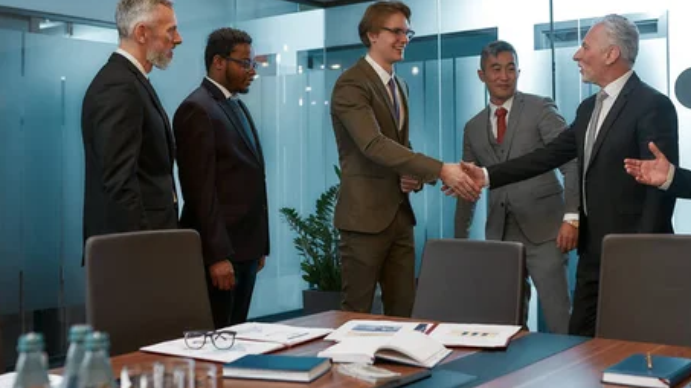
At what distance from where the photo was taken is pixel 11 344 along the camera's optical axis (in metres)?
4.54

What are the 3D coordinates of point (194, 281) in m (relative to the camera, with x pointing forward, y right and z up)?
(2.85, -0.51, -0.30)

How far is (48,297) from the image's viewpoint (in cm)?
469

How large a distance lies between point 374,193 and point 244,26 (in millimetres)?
2370

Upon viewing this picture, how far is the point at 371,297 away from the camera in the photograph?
3918mm

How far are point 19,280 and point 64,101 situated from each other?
3.29 ft

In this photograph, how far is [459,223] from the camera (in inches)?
195

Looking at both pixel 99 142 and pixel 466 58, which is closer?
pixel 99 142

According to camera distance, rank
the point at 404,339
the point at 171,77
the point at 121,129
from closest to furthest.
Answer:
the point at 404,339 → the point at 121,129 → the point at 171,77

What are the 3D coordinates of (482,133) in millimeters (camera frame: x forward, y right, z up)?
(4683, 782, 343)

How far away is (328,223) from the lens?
6107mm

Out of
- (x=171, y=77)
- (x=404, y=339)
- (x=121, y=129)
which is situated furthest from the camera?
(x=171, y=77)

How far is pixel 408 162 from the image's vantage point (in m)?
3.87

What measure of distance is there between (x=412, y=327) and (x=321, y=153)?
4011mm

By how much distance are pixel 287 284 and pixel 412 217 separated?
233 centimetres

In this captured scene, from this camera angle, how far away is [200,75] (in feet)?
17.9

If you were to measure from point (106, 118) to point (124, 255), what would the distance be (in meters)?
0.84

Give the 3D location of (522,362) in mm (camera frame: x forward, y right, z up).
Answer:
(2088, 447, -426)

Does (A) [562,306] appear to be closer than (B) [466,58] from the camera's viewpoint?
Yes

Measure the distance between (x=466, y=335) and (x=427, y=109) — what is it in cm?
364

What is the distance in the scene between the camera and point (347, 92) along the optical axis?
3.98 meters

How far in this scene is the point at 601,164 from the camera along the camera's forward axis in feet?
11.6
